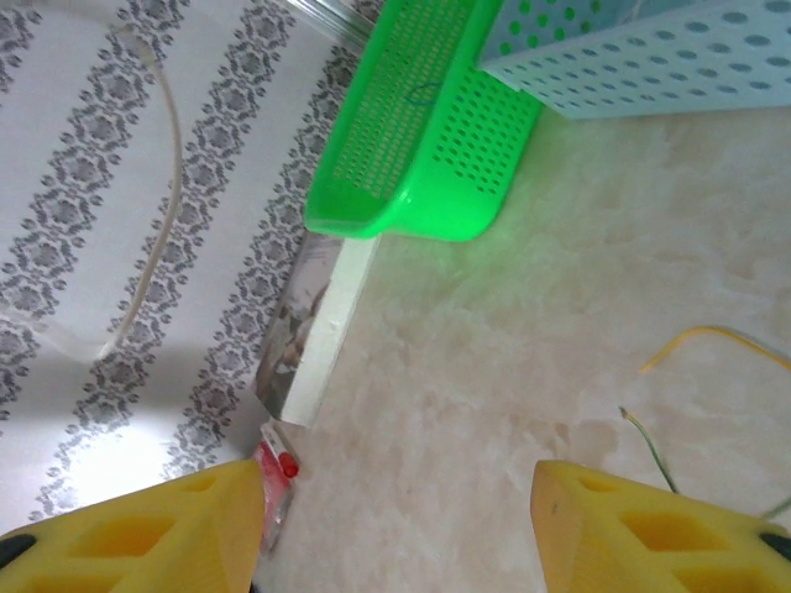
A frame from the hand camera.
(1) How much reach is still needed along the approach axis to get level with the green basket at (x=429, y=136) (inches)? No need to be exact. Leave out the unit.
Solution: 10
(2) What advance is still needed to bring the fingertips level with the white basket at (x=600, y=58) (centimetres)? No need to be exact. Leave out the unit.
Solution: 20
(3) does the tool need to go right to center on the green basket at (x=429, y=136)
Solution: yes
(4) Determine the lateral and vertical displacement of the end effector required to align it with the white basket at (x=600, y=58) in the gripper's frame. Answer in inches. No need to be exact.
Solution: 4 right, 3 up
